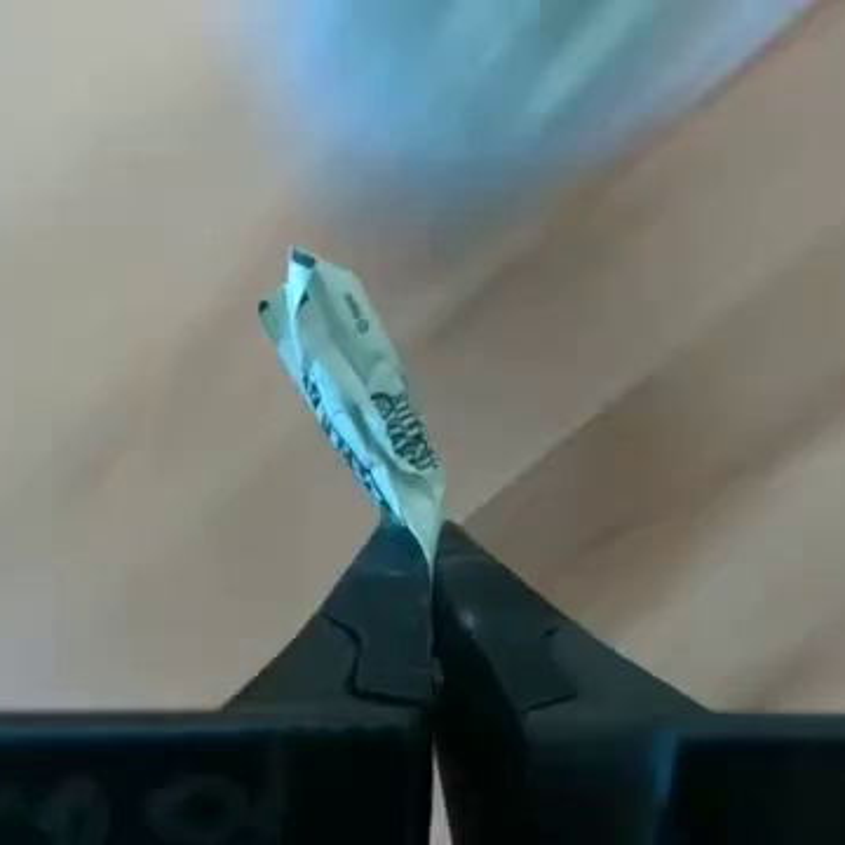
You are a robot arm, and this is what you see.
**Question:** what move, relative to the hand itself, reaches the pale green packet near (360, 367)
(in m) Positive means right and down and forward.
**Answer:** [-0.01, -0.03, +0.01]

